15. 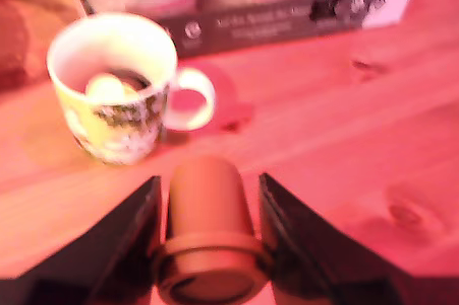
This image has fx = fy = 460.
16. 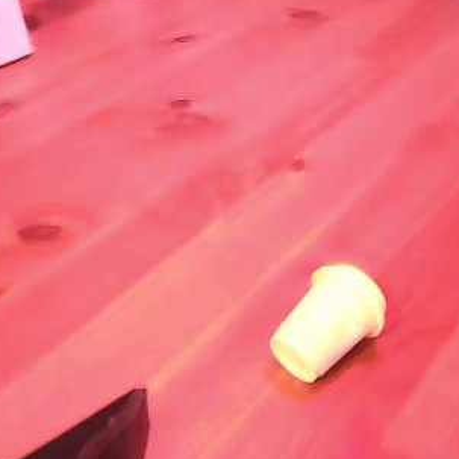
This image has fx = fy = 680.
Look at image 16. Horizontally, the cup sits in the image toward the right.
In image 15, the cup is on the left.
